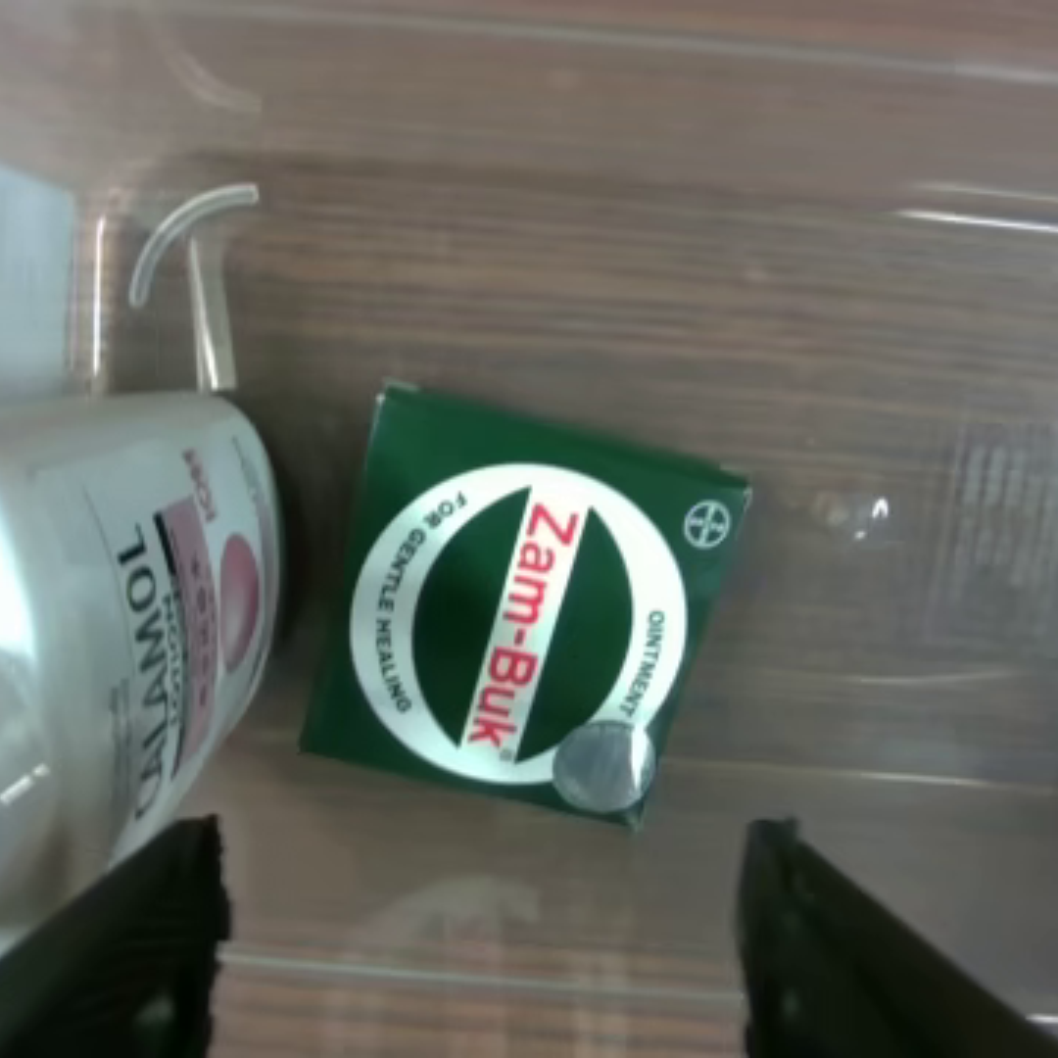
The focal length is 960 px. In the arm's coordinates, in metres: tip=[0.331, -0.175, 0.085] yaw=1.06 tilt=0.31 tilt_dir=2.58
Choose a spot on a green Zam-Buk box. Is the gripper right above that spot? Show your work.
Green Zam-Buk box: at (548, 533)
Where the gripper would land: (476, 670)
Error right in the picture ≈ 0.012 m
Error up in the picture ≈ 0.024 m
Picture right, in the arm's axes = (cos(yaw), sin(yaw)) = (cos(1.06), sin(1.06)) = (0.489, 0.872)
Picture up, in the arm's axes = (-sin(yaw), cos(yaw)) = (-0.872, 0.489)
Move = error right × picture right + error up × picture up = 0.012 × (0.489, 0.872) + 0.024 × (-0.872, 0.489) = (-0.015, 0.022) m
Goal = tip + move = (0.331, -0.175) + (-0.015, 0.022) = (0.316, -0.153) m
Length of the move = √((-0.015)² + 0.022²) = 0.027 m
Lined up (within 0.02 m)? 0.027 ≥ 0.02, so no
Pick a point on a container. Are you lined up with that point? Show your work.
Container: at (959, 260)
Where the gripper would land: (476, 670)
Error right in the picture ≈ 0.092 m
Error up in the picture ≈ 0.072 m
Picture right, in the arm's axes = (cos(yaw), sin(yaw)) = (cos(1.06), sin(1.06)) = (0.489, 0.872)
Picture up, in the arm's axes = (-sin(yaw), cos(yaw)) = (-0.872, 0.489)
Move = error right × picture right + error up × picture up = 0.092 × (0.489, 0.872) + 0.072 × (-0.872, 0.489) = (-0.018, 0.115) m
Goal = tip + move = (0.331, -0.175) + (-0.018, 0.115) = (0.313, -0.060) m
Length of the move = √((-0.018)² + 0.115²) = 0.116 m
Lined up (within 0.02 m)? 0.116 ≥ 0.02, so no
